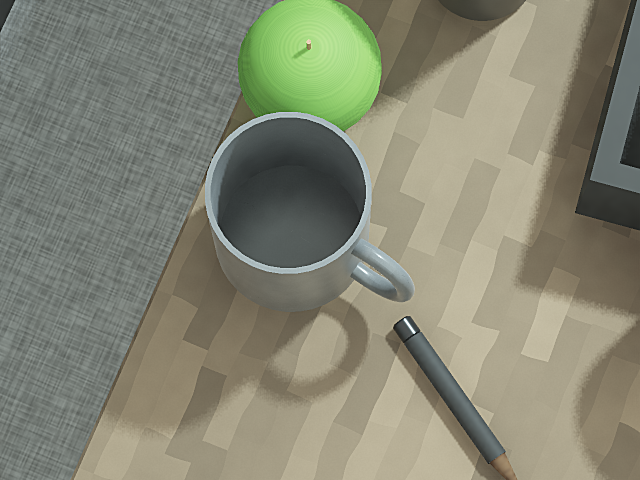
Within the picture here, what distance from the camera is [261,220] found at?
1242 mm

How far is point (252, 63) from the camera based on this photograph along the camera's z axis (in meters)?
1.203

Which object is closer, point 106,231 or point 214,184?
point 214,184

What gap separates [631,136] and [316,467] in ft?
0.850

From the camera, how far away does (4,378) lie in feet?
6.539

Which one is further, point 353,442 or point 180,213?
point 180,213

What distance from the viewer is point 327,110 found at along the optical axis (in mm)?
1198

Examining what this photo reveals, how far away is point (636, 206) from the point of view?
1.198 m

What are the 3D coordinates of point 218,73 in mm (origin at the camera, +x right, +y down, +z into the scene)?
(-94, -155, 2056)

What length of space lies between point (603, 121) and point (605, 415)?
16.3cm

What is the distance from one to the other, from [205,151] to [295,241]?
81.0 centimetres

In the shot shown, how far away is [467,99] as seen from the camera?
1.261 meters

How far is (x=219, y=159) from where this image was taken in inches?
45.30

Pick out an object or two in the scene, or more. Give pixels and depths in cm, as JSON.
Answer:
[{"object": "mug", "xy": [296, 215], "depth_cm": 124.2}]

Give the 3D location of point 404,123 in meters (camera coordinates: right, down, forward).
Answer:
(0.048, -0.066, 1.258)

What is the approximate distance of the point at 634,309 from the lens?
4.047ft

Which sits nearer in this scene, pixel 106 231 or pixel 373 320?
pixel 373 320

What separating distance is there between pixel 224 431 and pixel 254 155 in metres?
0.153
